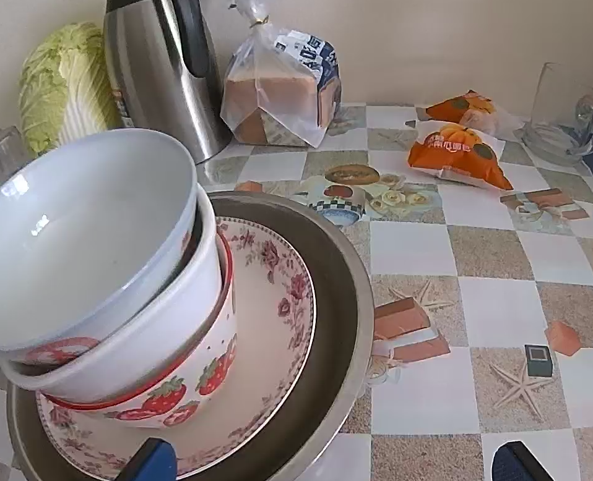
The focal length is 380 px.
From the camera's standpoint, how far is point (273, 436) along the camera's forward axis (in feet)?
0.472

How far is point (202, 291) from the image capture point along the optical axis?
0.432ft

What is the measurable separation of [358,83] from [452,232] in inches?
11.65

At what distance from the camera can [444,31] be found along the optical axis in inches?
17.04

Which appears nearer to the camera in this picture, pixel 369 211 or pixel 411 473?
pixel 411 473

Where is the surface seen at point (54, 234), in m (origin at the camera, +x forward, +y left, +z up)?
(0.157, 0.116, 0.010)

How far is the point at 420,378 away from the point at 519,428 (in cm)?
7.2

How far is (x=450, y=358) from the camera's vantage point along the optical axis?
222 mm

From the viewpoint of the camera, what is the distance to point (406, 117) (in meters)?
0.477

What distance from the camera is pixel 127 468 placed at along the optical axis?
7.7 centimetres

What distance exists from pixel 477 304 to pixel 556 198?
0.638 ft

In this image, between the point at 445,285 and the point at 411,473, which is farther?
the point at 445,285

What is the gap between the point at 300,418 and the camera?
148 millimetres

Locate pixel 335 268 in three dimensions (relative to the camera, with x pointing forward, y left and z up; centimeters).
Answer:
(20.9, -2.2, -1.5)

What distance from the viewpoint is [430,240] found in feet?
0.991

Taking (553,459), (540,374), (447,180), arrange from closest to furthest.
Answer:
(553,459), (540,374), (447,180)

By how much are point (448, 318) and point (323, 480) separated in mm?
139

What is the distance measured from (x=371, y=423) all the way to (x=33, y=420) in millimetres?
205

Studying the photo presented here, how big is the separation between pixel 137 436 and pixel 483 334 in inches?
9.07

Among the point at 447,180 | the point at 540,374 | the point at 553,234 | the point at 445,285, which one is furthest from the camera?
the point at 447,180

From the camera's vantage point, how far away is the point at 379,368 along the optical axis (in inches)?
8.81

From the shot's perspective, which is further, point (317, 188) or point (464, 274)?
point (317, 188)

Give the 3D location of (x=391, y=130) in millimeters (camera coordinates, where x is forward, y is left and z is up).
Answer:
(449, -113, 140)
